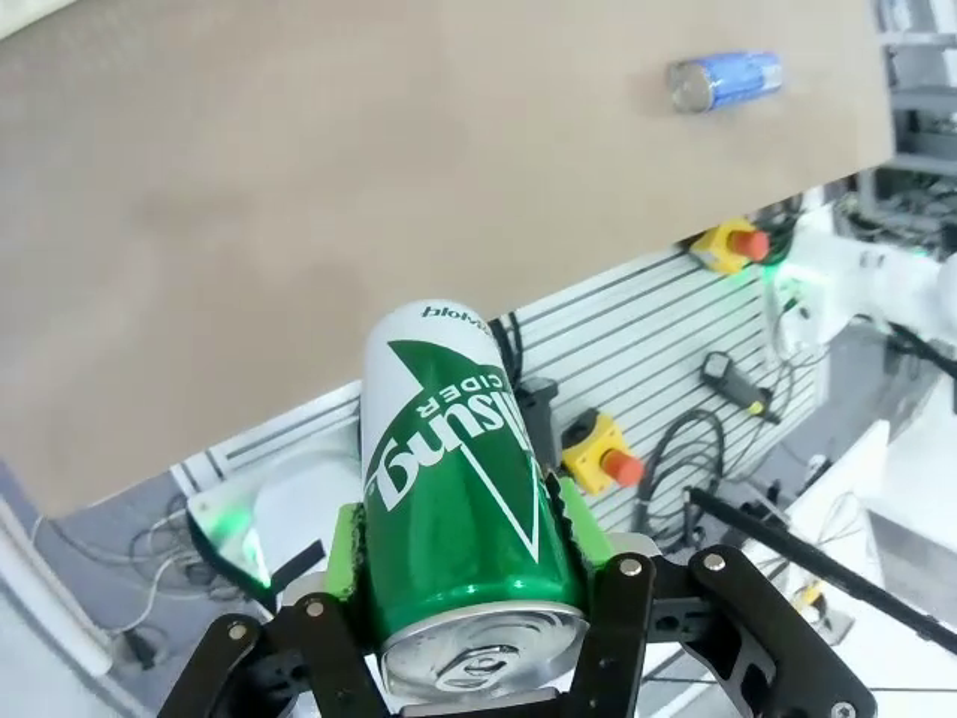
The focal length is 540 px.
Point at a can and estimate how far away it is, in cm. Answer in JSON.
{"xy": [476, 590], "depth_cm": 10.5}
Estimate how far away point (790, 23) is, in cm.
49.1
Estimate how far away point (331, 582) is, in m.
0.117
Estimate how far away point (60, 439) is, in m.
0.304
